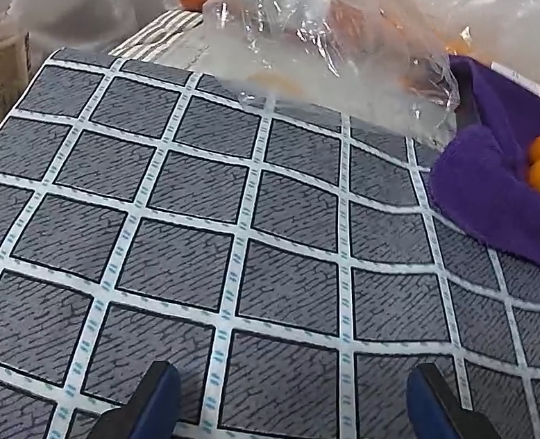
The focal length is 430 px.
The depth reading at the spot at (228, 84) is 22.1 cm.
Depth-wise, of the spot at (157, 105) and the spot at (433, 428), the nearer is the spot at (433, 428).
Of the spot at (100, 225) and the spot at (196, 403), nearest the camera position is the spot at (196, 403).
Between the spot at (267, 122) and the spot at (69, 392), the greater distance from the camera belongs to the spot at (267, 122).
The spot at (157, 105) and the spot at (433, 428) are 18.1 cm apart.
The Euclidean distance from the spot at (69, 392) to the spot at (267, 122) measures 15.5 cm.
